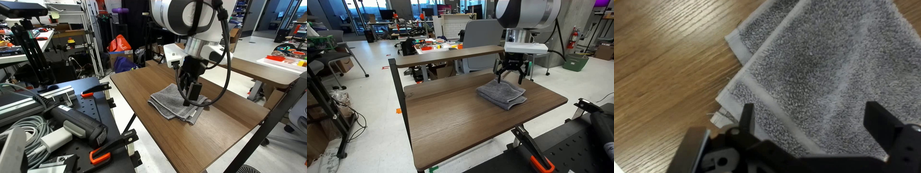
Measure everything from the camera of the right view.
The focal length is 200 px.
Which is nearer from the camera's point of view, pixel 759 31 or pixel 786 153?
pixel 786 153

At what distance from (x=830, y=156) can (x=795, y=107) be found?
0.374 ft

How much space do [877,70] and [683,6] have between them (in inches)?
7.73

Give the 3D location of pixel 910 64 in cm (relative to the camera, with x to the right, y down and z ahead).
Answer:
(13.6, -2.1, 18.7)

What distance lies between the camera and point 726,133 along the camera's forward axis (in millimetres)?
117

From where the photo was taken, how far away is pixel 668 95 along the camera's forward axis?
215 millimetres

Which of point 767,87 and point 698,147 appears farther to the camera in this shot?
point 767,87

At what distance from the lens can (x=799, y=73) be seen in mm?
201

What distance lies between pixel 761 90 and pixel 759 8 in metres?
0.079

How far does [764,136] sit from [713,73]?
0.274ft

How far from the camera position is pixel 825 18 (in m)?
0.181

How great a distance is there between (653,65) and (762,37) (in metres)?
0.112

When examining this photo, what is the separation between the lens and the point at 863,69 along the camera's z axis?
0.195 m

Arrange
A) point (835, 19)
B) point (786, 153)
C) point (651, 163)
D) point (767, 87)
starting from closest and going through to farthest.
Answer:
point (786, 153), point (835, 19), point (767, 87), point (651, 163)

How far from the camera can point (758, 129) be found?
21.2 centimetres

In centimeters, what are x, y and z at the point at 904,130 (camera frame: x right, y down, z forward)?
(7.8, 2.5, 11.3)

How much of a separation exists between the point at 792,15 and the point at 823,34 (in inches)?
1.31

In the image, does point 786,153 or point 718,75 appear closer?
point 786,153

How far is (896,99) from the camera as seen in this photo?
196mm

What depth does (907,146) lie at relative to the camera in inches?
3.59

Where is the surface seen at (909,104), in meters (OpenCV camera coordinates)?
(0.139, 0.017, 0.194)

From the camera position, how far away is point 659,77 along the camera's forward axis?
0.211 meters

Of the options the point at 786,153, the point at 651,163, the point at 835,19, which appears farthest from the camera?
the point at 651,163
